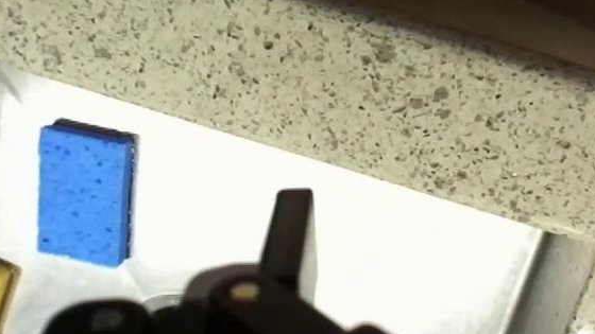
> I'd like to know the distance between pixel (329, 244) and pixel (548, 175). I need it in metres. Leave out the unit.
0.253
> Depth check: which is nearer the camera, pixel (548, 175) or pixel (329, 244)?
pixel (548, 175)
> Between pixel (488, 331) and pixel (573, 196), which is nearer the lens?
pixel (573, 196)
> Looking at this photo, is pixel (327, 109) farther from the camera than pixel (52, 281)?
nope
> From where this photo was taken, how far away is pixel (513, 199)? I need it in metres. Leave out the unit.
0.425
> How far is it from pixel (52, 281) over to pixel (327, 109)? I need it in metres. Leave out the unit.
0.386
